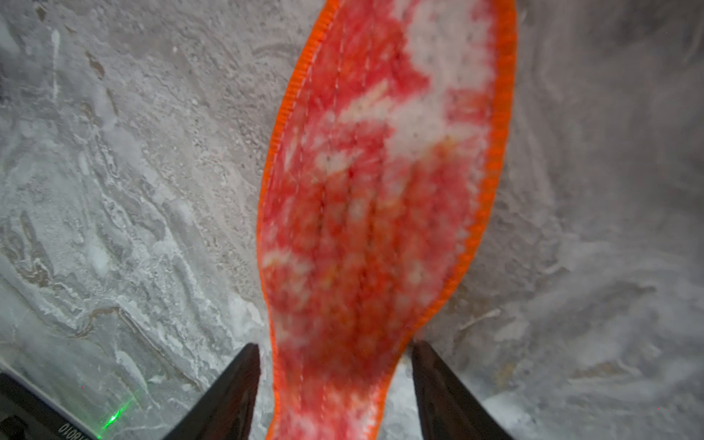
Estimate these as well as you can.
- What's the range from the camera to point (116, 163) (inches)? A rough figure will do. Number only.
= 4
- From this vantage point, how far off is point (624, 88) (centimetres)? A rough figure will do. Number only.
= 6
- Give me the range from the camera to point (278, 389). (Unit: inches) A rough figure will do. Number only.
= 4
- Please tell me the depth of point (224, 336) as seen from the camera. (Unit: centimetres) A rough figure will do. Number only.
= 12
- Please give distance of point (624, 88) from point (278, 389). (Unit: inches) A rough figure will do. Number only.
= 5
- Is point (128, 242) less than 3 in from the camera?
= No
